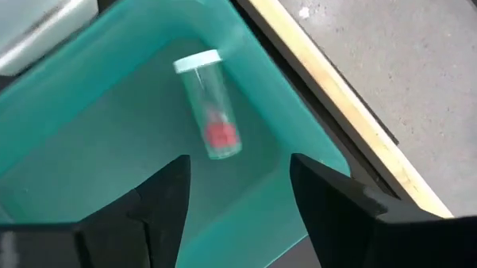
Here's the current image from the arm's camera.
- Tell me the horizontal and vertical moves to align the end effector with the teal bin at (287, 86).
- 1.6 cm right and 3.3 cm up.
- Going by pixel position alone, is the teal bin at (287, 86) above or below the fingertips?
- Above.
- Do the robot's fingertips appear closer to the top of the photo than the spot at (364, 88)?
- No.
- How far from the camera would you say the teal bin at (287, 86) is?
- ~10.5 cm.
